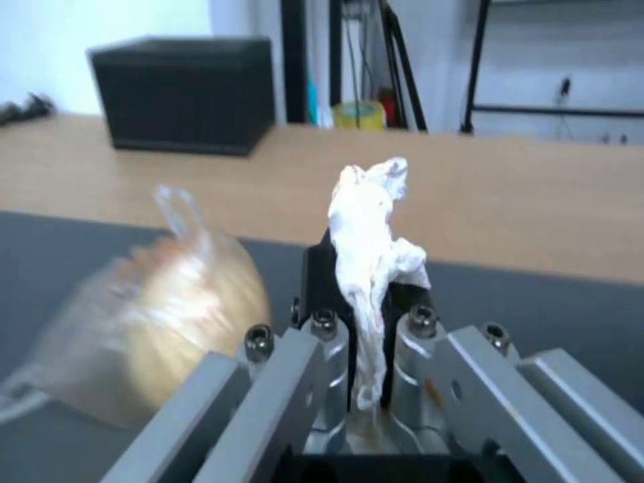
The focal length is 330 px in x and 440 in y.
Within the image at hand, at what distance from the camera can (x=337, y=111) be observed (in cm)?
79.1

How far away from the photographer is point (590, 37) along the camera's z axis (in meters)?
2.149

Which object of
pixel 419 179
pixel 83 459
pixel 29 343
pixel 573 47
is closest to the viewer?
pixel 83 459

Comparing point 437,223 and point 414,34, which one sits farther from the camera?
point 414,34

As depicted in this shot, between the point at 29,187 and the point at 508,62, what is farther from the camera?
the point at 508,62

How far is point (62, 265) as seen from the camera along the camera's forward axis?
266 millimetres

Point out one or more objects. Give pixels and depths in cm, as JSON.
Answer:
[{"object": "crumpled tissue", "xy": [373, 229], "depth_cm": 11.7}]

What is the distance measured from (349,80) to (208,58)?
4.161 feet

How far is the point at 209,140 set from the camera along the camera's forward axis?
0.424 meters

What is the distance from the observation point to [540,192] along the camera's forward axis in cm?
34.2

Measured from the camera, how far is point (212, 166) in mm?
408

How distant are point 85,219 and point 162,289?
0.225 metres

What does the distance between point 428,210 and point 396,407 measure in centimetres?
23.8

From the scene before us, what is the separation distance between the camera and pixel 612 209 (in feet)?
1.031

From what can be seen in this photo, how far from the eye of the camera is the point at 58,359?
170 millimetres

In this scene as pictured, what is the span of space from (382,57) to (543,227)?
2.409 metres

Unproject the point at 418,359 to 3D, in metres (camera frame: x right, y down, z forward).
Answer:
(0.027, 0.026, 0.093)

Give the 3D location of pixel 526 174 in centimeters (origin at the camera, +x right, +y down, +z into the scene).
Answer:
(23.4, -5.8, 37.5)
